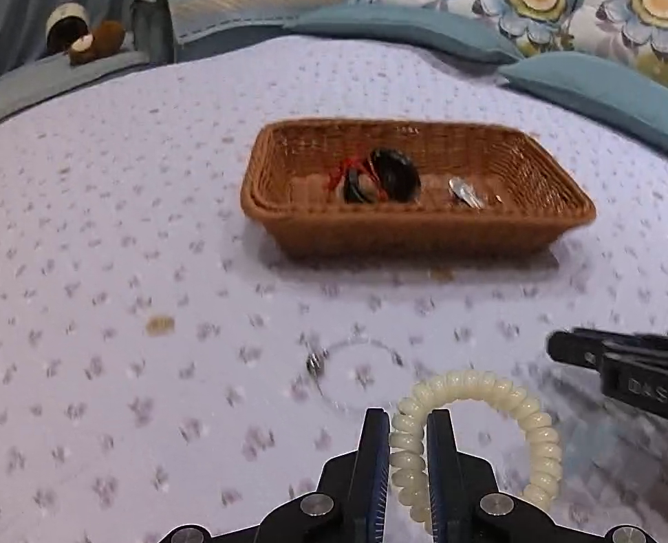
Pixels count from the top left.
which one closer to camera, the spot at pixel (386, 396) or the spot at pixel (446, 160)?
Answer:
The spot at pixel (386, 396).
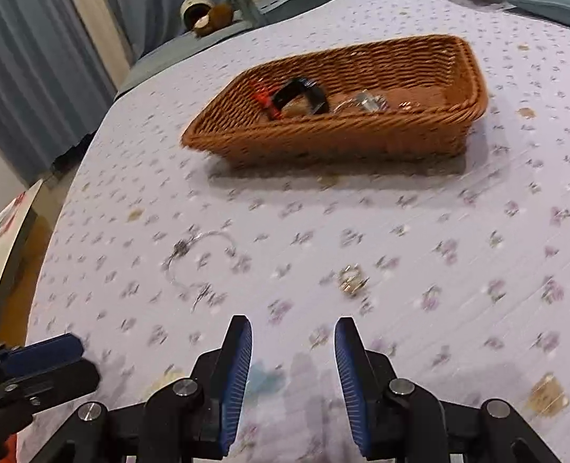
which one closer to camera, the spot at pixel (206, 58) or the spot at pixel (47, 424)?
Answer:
The spot at pixel (47, 424).
